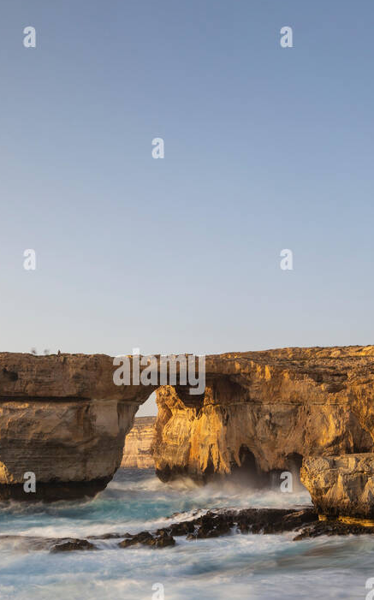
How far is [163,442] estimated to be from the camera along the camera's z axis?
107 ft

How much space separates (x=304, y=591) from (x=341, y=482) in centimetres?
649

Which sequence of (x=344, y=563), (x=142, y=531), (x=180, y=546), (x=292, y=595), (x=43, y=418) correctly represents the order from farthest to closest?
(x=43, y=418) > (x=142, y=531) > (x=180, y=546) > (x=344, y=563) > (x=292, y=595)

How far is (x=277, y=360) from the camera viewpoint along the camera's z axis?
975 inches

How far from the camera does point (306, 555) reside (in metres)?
11.8

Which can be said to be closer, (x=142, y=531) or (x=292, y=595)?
(x=292, y=595)

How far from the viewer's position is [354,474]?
1472 cm

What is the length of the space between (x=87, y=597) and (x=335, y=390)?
14.3 metres

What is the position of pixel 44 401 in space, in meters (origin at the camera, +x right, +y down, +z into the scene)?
(-5.87, 4.21, 23.26)

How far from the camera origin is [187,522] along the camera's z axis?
17.4 meters

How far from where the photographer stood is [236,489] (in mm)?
26411

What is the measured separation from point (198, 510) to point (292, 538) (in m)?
7.29

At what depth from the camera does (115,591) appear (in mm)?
9363

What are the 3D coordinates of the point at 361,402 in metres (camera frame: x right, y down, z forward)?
(5.99, 3.59, 19.94)

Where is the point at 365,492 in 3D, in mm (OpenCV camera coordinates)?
(4610, 4985, 14562)

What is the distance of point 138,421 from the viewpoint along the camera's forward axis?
6568 cm

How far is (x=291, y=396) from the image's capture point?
22684 millimetres

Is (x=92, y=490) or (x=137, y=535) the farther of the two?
(x=92, y=490)

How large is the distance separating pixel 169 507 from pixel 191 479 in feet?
21.7

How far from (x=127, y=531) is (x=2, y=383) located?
360 inches

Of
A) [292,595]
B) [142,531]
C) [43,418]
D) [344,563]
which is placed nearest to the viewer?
[292,595]

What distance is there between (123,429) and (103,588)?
15321 mm

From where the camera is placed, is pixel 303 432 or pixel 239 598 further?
pixel 303 432
